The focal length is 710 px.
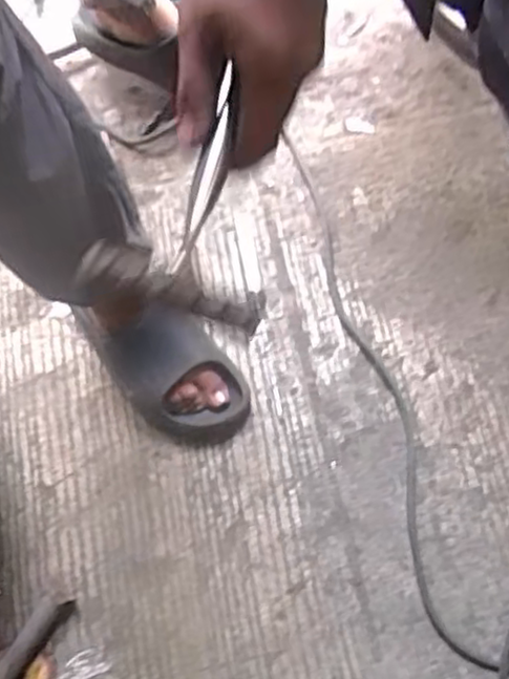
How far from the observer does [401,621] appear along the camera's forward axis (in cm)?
72.1

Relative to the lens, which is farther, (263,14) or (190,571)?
(190,571)

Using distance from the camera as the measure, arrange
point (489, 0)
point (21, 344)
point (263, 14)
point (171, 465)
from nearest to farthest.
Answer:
point (263, 14) < point (489, 0) < point (171, 465) < point (21, 344)

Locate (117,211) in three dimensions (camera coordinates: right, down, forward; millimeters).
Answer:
(-131, -117, 765)

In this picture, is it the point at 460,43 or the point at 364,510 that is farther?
the point at 460,43

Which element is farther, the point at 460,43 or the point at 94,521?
the point at 460,43

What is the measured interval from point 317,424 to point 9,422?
376 millimetres

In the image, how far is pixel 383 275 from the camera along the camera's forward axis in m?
0.963

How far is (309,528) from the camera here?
31.14 inches

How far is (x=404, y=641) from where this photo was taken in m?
0.709

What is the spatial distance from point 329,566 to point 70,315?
468 millimetres

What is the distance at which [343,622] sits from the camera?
0.728 metres

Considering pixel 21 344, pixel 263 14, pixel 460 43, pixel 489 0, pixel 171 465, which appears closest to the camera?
pixel 263 14

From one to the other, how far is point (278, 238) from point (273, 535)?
1.380 feet

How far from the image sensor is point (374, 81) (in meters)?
1.153

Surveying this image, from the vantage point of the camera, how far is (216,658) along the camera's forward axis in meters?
0.725

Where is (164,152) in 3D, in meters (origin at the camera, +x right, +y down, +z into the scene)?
(-0.122, -0.253, 1.118)

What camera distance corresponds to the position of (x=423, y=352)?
895 mm

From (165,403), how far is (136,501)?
4.68 inches

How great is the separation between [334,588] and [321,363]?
0.285m

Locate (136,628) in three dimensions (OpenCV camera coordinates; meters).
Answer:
(-0.130, 0.316, 0.752)

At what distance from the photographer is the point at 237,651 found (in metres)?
0.726

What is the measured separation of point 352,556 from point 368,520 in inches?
1.91
